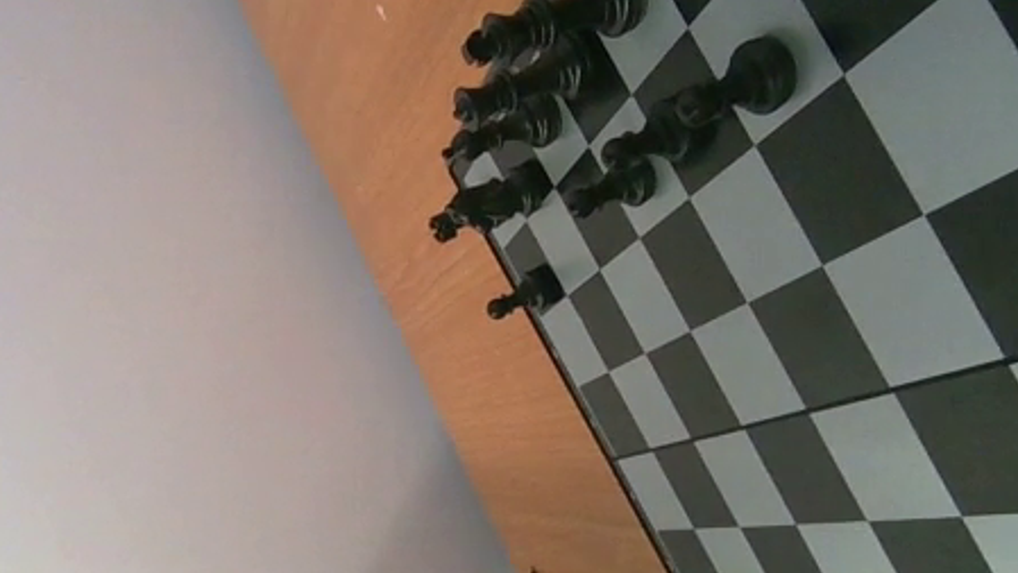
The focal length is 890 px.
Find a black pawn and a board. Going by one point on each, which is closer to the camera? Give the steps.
Black pawn: pixel (760, 80), depth ≈ 18.4 cm
Board: pixel (851, 356), depth ≈ 20.6 cm
Depths: 18.4 < 20.6
Answer: black pawn
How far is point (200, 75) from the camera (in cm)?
65.5
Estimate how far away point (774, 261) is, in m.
0.215
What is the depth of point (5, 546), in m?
0.614
